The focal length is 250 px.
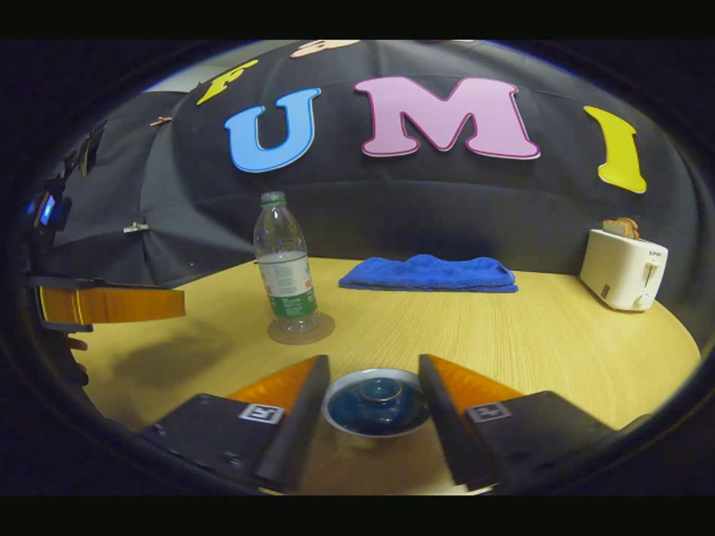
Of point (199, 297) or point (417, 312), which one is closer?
point (417, 312)

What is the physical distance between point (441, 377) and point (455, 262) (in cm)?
45.3

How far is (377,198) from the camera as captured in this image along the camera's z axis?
51.8 centimetres

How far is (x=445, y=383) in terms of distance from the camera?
10.2 cm

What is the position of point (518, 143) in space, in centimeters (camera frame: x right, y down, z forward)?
(31.6, -28.9, 33.4)

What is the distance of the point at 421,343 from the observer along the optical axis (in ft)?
0.923

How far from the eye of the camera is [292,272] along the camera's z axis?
0.286 meters

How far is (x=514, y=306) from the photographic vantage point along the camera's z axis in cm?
34.0

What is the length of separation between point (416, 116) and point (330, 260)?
18.58 inches

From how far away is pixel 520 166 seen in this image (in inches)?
14.14

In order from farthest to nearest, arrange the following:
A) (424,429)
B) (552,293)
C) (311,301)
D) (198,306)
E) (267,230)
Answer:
(198,306) > (552,293) > (311,301) > (267,230) > (424,429)

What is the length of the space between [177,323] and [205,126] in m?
0.732

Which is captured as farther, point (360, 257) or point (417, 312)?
point (360, 257)

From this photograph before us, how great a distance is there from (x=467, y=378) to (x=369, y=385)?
0.067 m

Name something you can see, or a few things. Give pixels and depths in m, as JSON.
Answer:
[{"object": "lidded teacup", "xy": [377, 391], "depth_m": 0.135}]

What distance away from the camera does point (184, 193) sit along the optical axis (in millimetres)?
696

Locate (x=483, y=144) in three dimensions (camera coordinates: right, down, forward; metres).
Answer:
(0.246, -0.283, 0.368)

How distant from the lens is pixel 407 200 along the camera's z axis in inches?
19.50
